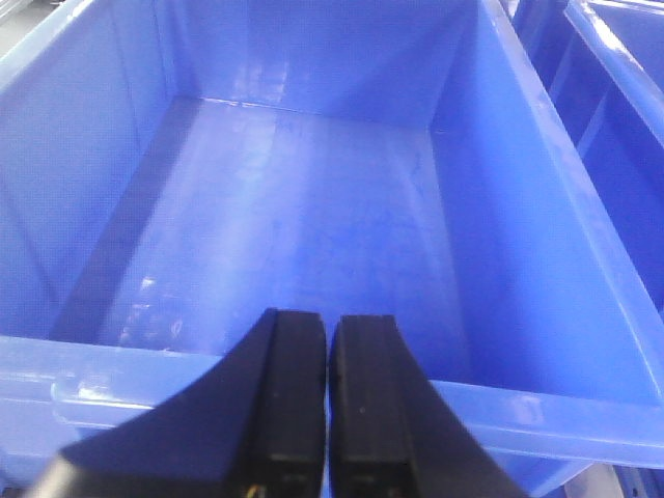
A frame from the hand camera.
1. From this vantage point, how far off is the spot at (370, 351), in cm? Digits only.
9.7
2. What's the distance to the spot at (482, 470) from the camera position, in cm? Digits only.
6.7
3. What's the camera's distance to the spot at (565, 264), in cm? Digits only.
28.1
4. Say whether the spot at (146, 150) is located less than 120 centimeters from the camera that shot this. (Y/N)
Y
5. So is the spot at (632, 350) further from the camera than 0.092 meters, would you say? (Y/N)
Y
